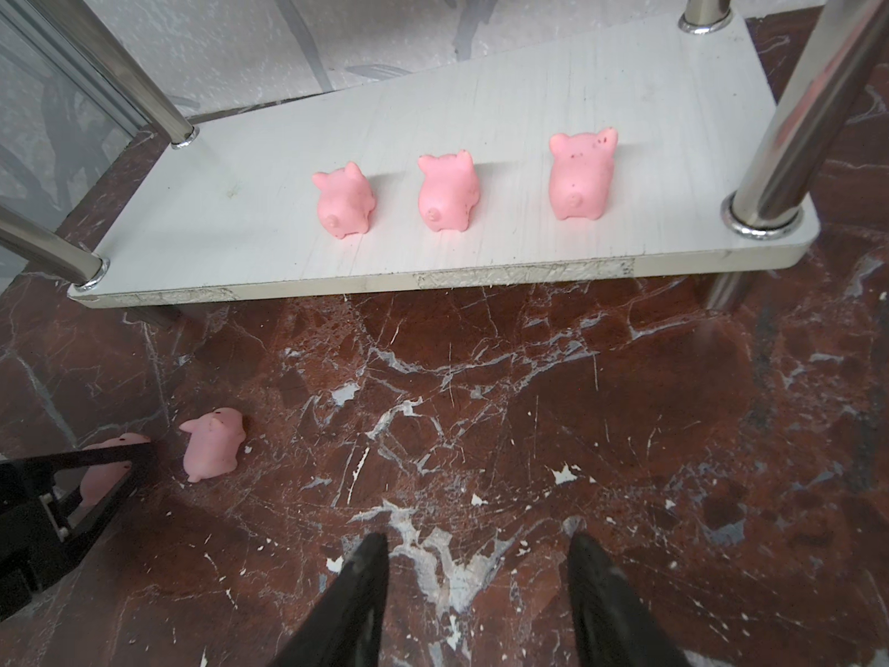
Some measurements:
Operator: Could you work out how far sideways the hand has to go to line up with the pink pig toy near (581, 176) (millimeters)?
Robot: right by 55 mm
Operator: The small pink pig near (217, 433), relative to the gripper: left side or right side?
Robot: left
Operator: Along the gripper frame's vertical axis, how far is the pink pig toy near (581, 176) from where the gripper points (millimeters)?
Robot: up by 70 mm
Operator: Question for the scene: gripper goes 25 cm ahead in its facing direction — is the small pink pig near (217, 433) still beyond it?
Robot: no
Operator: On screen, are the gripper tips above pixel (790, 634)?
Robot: yes
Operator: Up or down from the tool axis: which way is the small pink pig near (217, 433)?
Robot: down
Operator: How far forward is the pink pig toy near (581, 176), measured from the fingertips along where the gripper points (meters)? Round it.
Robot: approximately 0.13 m
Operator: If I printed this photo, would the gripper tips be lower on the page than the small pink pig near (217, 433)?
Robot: yes
